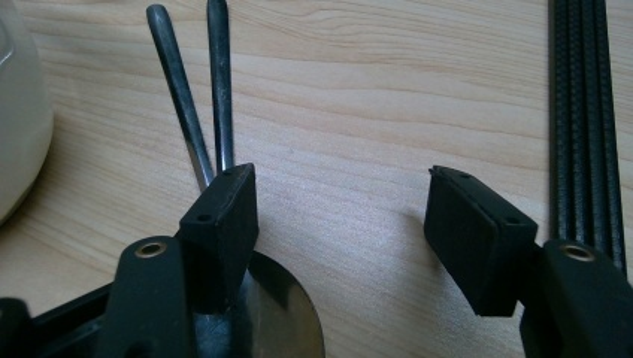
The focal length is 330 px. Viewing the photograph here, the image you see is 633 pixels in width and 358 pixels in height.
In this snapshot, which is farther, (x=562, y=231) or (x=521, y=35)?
(x=521, y=35)

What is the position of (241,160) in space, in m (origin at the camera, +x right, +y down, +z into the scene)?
(-0.028, -0.007, 0.120)

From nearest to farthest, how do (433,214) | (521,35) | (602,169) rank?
(433,214), (602,169), (521,35)

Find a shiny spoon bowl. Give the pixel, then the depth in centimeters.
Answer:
(288, 319), 8.1 centimeters

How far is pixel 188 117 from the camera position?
0.129 m

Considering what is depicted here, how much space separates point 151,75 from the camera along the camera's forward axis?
5.55 inches

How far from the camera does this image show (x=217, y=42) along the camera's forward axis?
15.1 cm

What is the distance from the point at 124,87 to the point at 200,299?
110 mm

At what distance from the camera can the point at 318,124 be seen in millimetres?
129

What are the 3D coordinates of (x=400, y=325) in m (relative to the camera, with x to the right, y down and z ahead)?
(0.024, 0.042, 0.093)

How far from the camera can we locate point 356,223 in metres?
0.108

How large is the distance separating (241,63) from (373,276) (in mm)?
107

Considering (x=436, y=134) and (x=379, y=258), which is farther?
(x=436, y=134)

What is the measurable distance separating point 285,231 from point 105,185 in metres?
0.067

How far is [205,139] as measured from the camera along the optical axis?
0.124 meters

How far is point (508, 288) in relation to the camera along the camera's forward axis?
68 mm

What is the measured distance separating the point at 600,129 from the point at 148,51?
193 millimetres

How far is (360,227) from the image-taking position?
10.8cm
